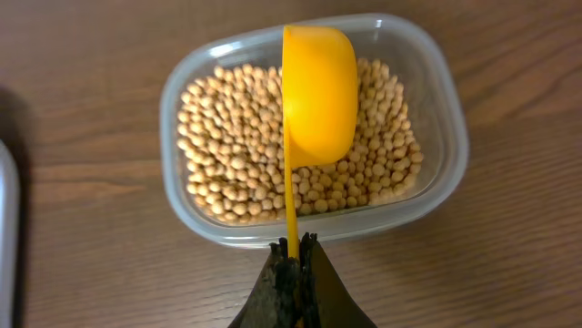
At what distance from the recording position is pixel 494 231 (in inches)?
8.08

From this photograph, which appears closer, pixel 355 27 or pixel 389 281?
pixel 355 27

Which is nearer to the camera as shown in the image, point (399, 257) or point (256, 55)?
point (256, 55)

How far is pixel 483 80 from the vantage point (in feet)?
0.76

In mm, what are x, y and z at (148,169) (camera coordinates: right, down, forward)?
(-112, 6, 236)

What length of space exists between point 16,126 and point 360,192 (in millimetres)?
295

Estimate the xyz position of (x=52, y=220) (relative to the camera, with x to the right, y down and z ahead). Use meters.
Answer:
(-0.188, 0.046, 0.233)

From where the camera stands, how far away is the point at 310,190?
168 millimetres

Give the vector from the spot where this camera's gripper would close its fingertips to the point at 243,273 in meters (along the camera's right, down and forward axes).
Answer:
(-0.032, 0.045, 0.118)

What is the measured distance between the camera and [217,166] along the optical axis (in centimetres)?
16.6

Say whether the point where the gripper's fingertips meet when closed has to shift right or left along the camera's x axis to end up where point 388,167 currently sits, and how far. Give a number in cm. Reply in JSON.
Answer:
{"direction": "right", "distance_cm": 6.2}

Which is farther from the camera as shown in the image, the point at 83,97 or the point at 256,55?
the point at 83,97

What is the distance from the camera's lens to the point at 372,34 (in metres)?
0.17

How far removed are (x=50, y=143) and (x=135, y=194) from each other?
0.09 m

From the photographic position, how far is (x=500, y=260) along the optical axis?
201 millimetres

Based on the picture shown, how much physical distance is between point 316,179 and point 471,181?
0.410 ft

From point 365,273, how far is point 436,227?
0.198 ft

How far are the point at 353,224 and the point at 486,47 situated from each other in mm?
200

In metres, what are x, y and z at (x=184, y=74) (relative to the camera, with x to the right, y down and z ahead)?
(-0.060, -0.051, 0.170)

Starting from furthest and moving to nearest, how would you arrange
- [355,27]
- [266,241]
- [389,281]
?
[389,281] > [355,27] > [266,241]

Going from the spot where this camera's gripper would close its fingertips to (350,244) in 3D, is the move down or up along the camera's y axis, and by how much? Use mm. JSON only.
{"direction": "down", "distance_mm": 24}

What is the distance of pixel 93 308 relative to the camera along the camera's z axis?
216 mm

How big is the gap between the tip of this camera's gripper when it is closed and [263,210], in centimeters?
6.7

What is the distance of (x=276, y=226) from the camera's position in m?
0.15

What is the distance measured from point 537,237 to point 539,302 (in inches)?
1.67

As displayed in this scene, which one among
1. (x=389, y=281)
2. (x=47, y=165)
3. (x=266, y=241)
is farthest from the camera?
(x=47, y=165)

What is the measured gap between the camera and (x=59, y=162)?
0.24m
